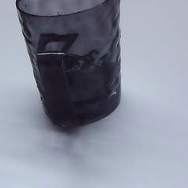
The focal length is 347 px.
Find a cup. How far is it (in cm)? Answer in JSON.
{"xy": [70, 55], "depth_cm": 24.7}
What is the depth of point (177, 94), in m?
0.302
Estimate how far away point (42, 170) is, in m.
0.263
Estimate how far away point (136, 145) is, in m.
0.265
